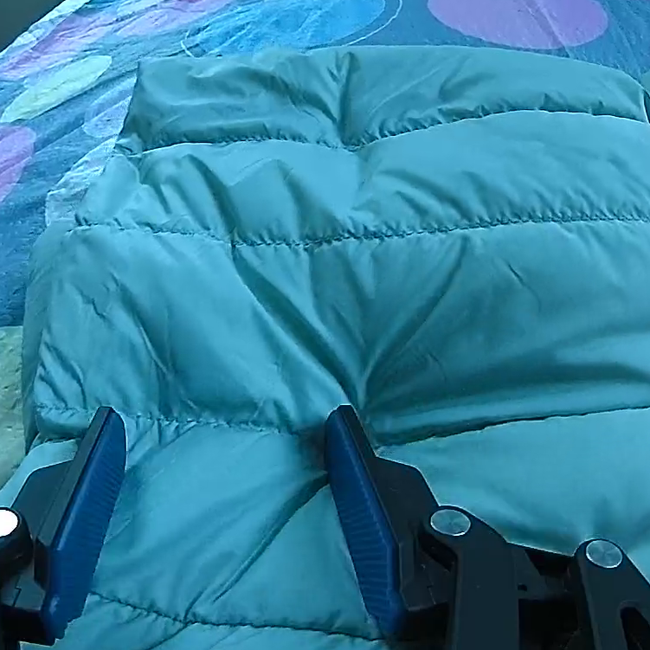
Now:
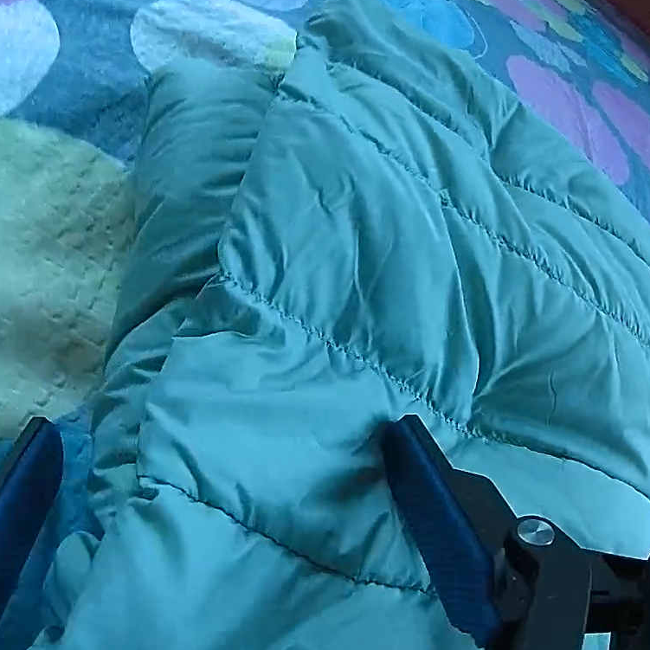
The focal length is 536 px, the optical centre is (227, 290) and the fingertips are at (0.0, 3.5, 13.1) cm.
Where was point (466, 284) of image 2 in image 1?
[273, 309]
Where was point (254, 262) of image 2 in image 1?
[58, 386]
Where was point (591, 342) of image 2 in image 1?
[462, 278]
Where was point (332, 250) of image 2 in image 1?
[119, 346]
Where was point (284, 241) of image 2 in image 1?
[74, 361]
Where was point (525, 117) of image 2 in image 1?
[362, 63]
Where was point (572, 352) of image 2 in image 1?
[439, 305]
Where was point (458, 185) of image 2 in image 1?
[241, 217]
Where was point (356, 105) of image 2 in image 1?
[147, 190]
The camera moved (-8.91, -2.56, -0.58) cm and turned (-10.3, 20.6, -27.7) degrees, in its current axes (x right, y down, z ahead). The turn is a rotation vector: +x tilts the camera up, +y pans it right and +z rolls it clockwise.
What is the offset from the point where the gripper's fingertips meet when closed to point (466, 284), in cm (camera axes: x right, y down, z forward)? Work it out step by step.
Match in image 1: (273, 309)
Lens distortion: noticeable, but triangulation still works here
Corrected for the turn = (273, 309) rotated by (10.3, -20.6, 27.7) degrees = (92, 186)
Shift in x = 92 - 466 = -374 px
Pixels from centre = 92 - 227 = -135 px
Depth = (focal length × move right - pixels from centre × move ahead) / shift = (536 × (-8.91) - (-135) × (-0.58)) / (-374) = (-4775.76 - 78.3) / (-374) = -4854.06 / (-374) = 13.0 cm
Right of the camera ≈ 6.3 cm
Down from the camera ≈ -0.2 cm
Offset = (right, down, depth) - fingertips = (6.3, -0.2, 13.0) - (0.0, 3.5, 13.1) = (6.3, -3.7, -0.1) cm
Would closing now pinch that exact spot? no
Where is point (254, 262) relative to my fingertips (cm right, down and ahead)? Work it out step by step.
Match in image 1: (58, 386)
Lens distortion: small
Corrected for the turn = (58, 386) rotated by (10.3, -20.6, 27.7) degrees = (-193, 140)
Shift in x = -193 - 254 = -447 px
Pixels from centre = -193 - 227 = -420 px
Depth = (focal length × move right - pixels from centre × move ahead) / shift = (536 × (-8.91) - (-420) × (-0.58)) / (-447) = (-4775.76 - 243.6) / (-447) = -5019.36 / (-447) = 11.2 cm
Right of the camera = (x - centre x) × depth / focal length = (254 - 227) × 11.2 / 536 = 0.6 cm
Down from the camera = (y - centre y) × depth / focal length = (262 - 290) × 11.2 / 536 = -0.6 cm
Offset = (right, down, depth) - fingertips = (0.6, -0.6, 11.2) - (0.0, 3.5, 13.1) = (0.6, -4.1, -1.9) cm
Would closing now pinch that exact spot? no
